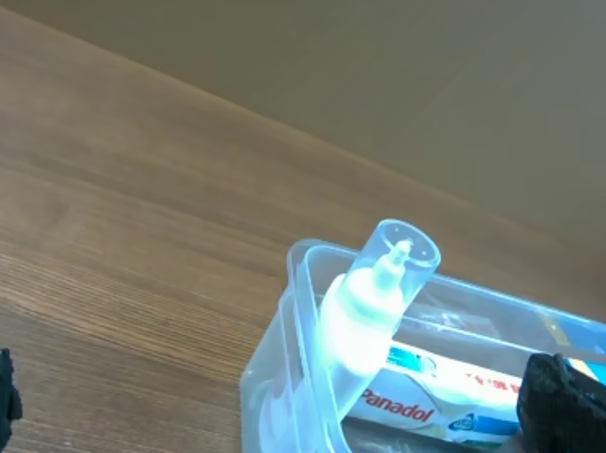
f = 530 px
How far ahead along the tool axis is the container seen at (483, 327) from the TCP?
7.7 inches.

Side offset from my fingertips to the container seen at (483, 327)?
Right: 5.5 inches.

